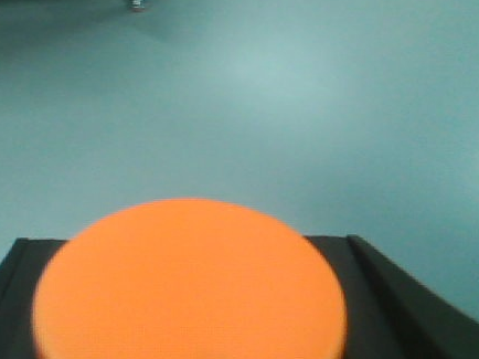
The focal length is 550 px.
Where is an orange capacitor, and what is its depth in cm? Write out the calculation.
Position in the image: (184, 306)
Endpoints: (33, 306), (343, 306)
Apparent span = 343 - 33 = 310 px
Physical span ~ 5.1 cm
Distance from the camera = focal length * physical span / apparent span = 550 * 5.1 / 310 = 9.0 cm
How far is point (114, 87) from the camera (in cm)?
153.4
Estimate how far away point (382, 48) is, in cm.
159.1
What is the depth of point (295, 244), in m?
0.101
